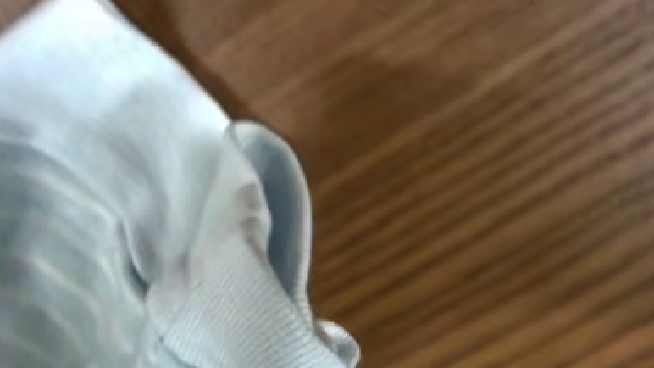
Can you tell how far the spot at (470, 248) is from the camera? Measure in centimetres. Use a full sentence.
The range from the camera to the spot at (470, 248) is 12.4 centimetres.
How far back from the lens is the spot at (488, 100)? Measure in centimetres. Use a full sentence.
From where the picture was taken, the spot at (488, 100) is about 11.1 centimetres away.
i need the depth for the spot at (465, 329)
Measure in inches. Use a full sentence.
The estimated depth of the spot at (465, 329) from the camera is 5.2 inches.
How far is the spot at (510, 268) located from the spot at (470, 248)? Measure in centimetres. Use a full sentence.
The spot at (470, 248) lies at a distance from the spot at (510, 268) of about 1.1 centimetres.
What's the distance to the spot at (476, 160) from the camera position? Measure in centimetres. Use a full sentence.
Along the camera's viewing axis, the spot at (476, 160) is 11.6 centimetres out.
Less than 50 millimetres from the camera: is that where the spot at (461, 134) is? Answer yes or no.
No.
